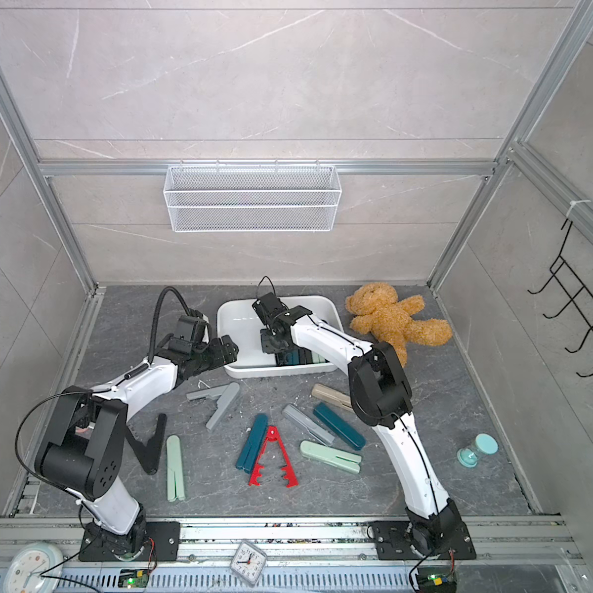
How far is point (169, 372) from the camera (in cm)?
65.6
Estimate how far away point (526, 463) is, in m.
0.90
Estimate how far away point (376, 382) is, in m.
0.61
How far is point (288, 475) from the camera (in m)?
0.84
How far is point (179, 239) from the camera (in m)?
1.13
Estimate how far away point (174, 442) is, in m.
0.87
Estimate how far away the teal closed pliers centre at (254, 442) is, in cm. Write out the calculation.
Actual size ≈ 14.5 cm
Endpoints: (245, 470), (264, 413)
Size in the image = √((264 − 245)² + (470 − 413)²) = 60 px
Focal length ≈ 360 px
Depth = focal length × actual size / size in the image = 360 × 14.5 / 60 = 87.0 cm
